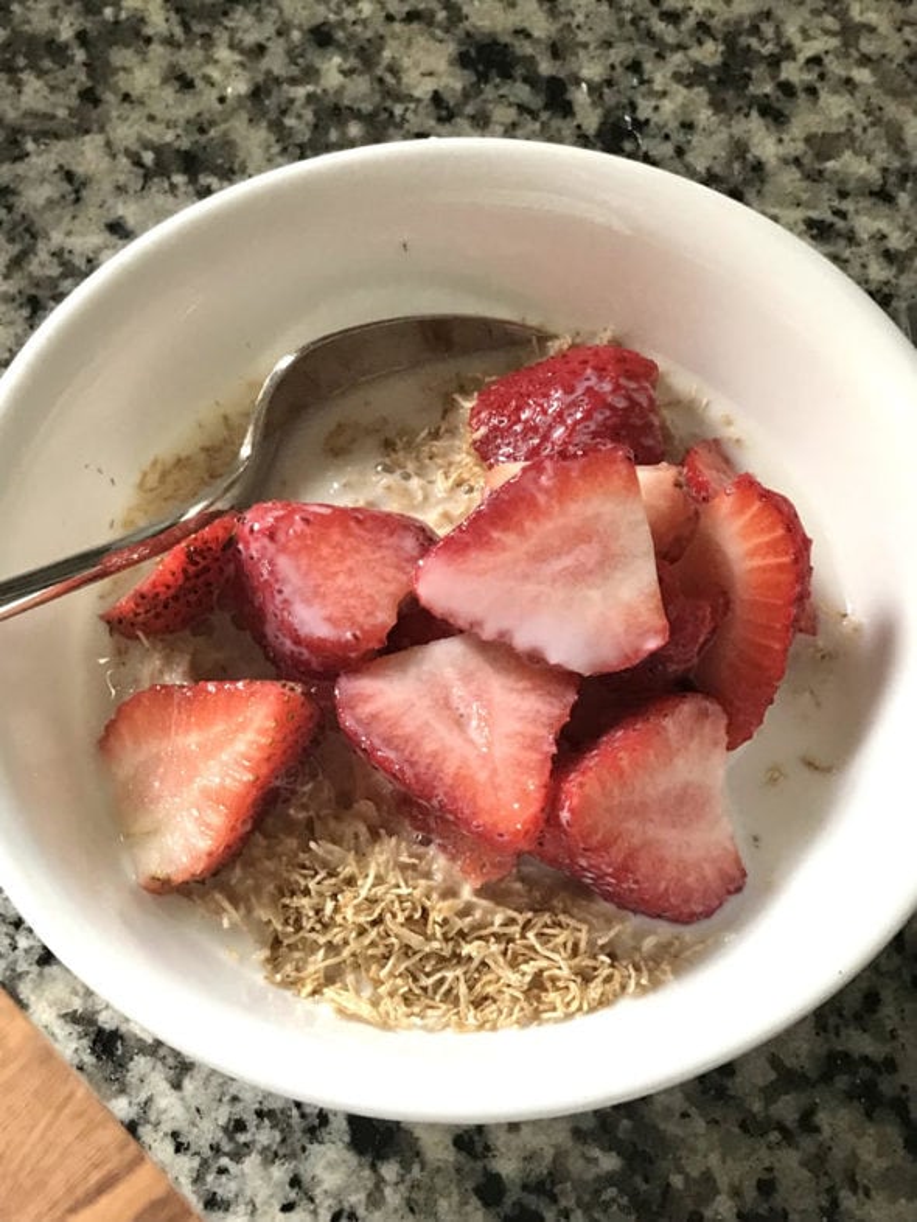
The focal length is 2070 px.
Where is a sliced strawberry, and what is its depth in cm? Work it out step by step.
Location: (753, 593)
Edges: (743, 742), (753, 478)
Size in the image = √((753 − 743)² + (742 − 478)²) = 264 px
Actual size ≈ 3.9 cm
Distance from the camera = focal length × actual size / size in the image = 2070 × 3.9 / 264 = 30.6 cm
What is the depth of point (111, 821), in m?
0.314
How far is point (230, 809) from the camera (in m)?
0.303
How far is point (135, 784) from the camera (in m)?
0.312
